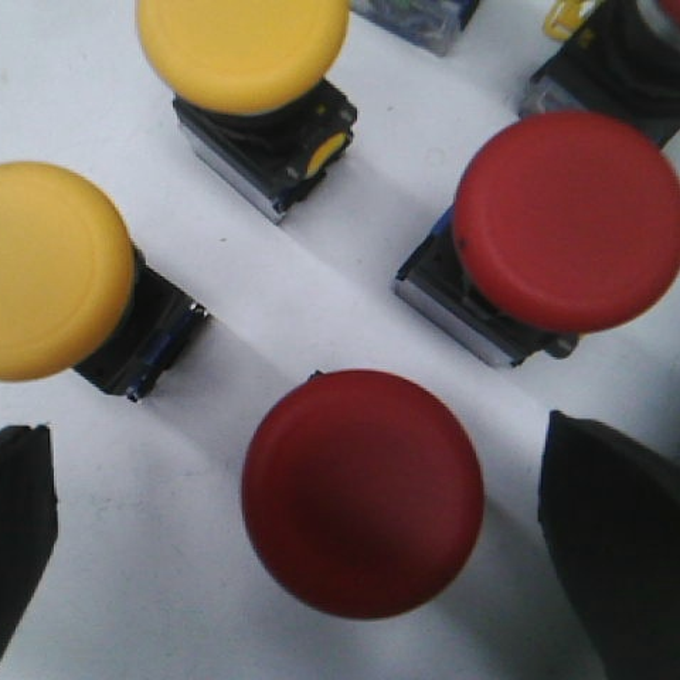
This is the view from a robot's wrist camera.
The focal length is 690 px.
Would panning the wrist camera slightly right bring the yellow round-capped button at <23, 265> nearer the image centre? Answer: no
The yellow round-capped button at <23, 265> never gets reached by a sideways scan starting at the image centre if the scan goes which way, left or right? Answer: right
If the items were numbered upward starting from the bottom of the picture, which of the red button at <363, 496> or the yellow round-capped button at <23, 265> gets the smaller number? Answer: the red button
